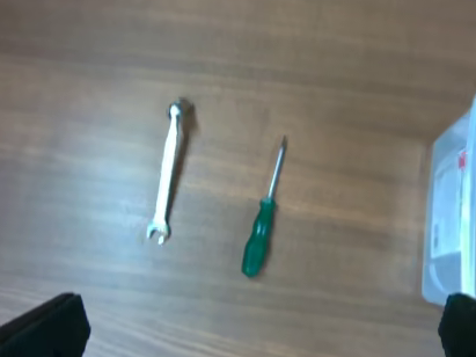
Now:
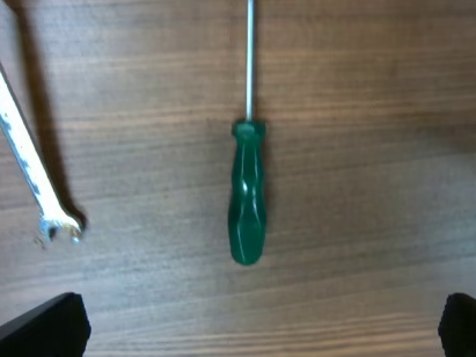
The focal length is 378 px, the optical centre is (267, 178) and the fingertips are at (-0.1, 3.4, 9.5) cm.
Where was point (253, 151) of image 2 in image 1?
[268, 212]
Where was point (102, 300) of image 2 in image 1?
[155, 284]
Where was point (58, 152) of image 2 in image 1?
[175, 195]
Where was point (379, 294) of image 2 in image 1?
[323, 335]
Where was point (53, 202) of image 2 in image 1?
[163, 214]
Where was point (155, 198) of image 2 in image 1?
[210, 230]
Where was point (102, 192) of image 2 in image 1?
[185, 220]
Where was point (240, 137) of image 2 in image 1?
[263, 204]
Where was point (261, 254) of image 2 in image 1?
[258, 272]
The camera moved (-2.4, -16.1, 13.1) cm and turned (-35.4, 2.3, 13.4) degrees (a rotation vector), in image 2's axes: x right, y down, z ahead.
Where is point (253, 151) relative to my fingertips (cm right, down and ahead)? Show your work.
Match in image 1: (268, 212)
Lens distortion: small
Corrected for the turn = (268, 212) rotated by (35.4, -2.3, -13.4) degrees = (230, -39)
Shift in y = -39 − 151 = -190 px
Pixels from centre = -39 − 178 = -217 px
Depth = (focal length × move down − pixels from centre × move ahead) ÷ shift = (378 × (-16.1) − (-217) × 13.1) ÷ (-190) = (-6085.8 − (-2842.7)) ÷ (-190) = -3243.1 ÷ (-190) = 17.1 cm
Right of the camera = (x − centre x) × depth ÷ focal length = (253 − 267) × 17.1 ÷ 378 = -0.6 cm
Down from the camera = (y − centre y) × depth ÷ focal length = (151 − 178) × 17.1 ÷ 378 = -1.2 cm
Offset = (right, down, depth) − fingertips = (-0.6, -1.2, 17.1) − (-0.1, 3.4, 9.5) = (-0.5, -4.6, 7.6) cm
Between the fingers? no
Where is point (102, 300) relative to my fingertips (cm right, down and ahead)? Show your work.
Match in image 1: (155, 284)
Lens distortion: small
Corrected for the turn = (155, 284) rotated by (35.4, -2.3, -13.4) degrees = (138, 71)
Shift in y = 71 − 300 = -229 px
Pixels from centre = 71 − 178 = -107 px
Depth = (focal length × move down − pixels from centre × move ahead) ÷ shift = (378 × (-16.1) − (-107) × 13.1) ÷ (-229) = (-6085.8 − (-1401.7)) ÷ (-229) = -4684.1 ÷ (-229) = 20.5 cm
Right of the camera = (x − centre x) × depth ÷ focal length = (102 − 267) × 20.5 ÷ 378 = -8.9 cm
Down from the camera = (y − centre y) × depth ÷ focal length = (300 − 178) × 20.5 ÷ 378 = 6.6 cm
Offset = (right, down, depth) − fingertips = (-8.9, 6.6, 20.5) − (-0.1, 3.4, 9.5) = (-8.8, 3.2, 11.0) cm
Between the fingers? no
